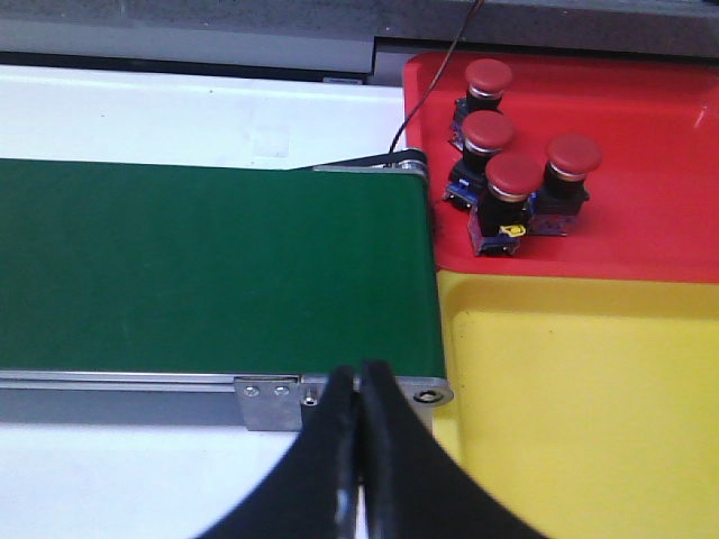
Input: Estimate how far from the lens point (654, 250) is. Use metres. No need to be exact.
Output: Estimated at 0.44 metres.
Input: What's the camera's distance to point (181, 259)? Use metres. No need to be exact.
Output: Somewhere near 0.32 metres.
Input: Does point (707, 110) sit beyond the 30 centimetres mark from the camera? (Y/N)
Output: Y
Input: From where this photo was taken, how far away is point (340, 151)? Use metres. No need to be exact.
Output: Close to 0.49 metres.
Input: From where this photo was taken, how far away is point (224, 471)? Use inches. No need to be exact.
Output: Roughly 13 inches from the viewpoint.
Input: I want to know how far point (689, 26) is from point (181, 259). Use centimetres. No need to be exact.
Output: The distance is about 46 centimetres.
